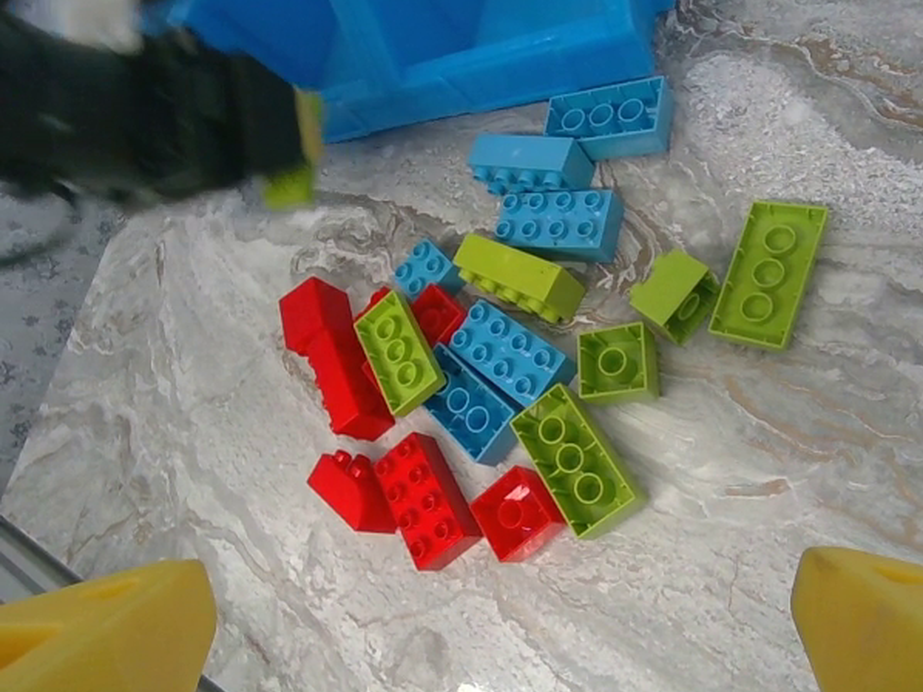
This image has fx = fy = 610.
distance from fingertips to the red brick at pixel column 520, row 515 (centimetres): 18.7
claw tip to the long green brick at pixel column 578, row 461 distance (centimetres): 18.8
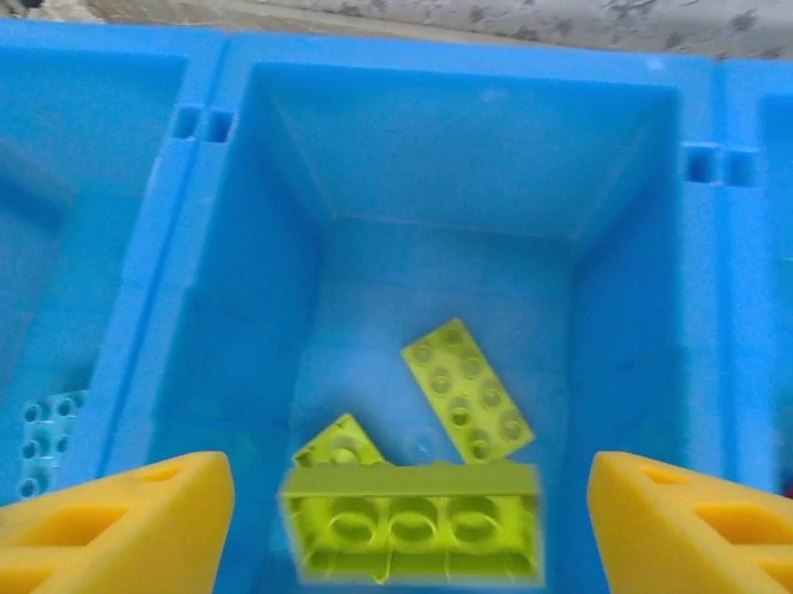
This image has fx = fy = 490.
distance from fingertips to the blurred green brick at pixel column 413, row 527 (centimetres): 2.3
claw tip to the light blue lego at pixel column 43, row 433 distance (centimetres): 21.1
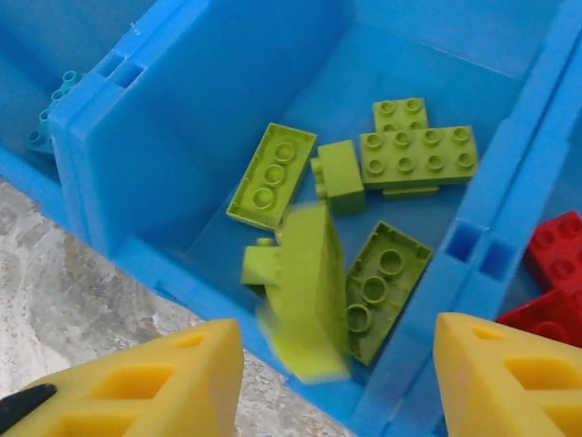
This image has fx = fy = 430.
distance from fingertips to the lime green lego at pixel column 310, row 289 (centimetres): 5.6
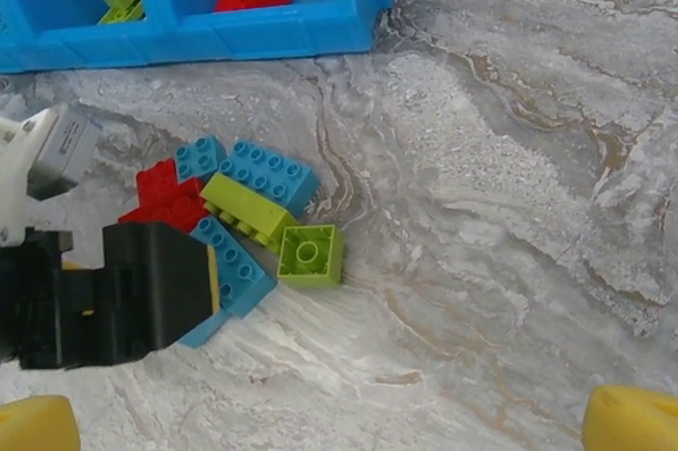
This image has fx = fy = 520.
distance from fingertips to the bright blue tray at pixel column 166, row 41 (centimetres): 36.3
